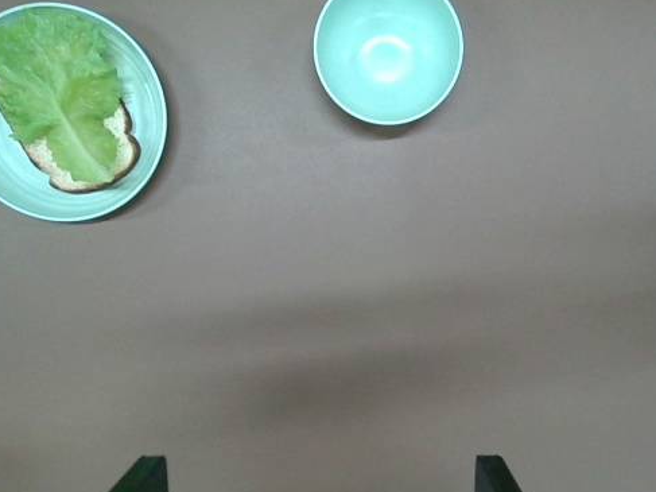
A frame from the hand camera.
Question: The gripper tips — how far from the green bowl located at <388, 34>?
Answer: 0.449 m

